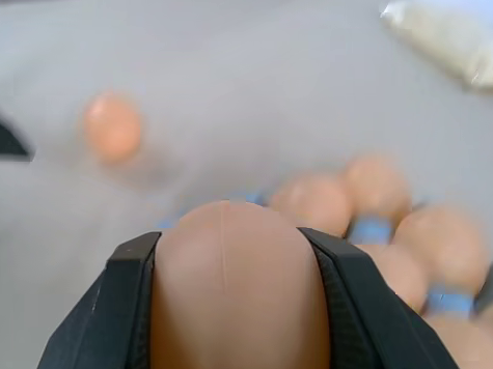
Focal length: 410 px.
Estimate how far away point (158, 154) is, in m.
0.307
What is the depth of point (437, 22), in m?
0.477
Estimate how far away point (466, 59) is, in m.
0.421
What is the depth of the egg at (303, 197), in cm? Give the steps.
Real size ~ 3.9 cm
Opposite edges: (277, 191), (351, 210)
Apparent size = sqrt((351 - 277)**2 + (210 - 191)**2) = 76 px
Distance = focal length * real size / apparent size = 410 * 3.9 / 76 = 21.0 cm
